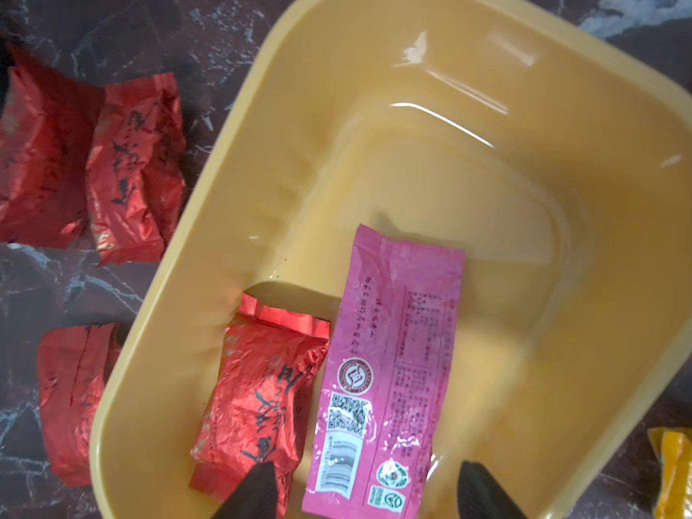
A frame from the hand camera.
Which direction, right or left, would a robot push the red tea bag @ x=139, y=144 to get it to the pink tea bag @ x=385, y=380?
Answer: right
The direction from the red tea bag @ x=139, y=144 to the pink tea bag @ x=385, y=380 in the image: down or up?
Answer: down
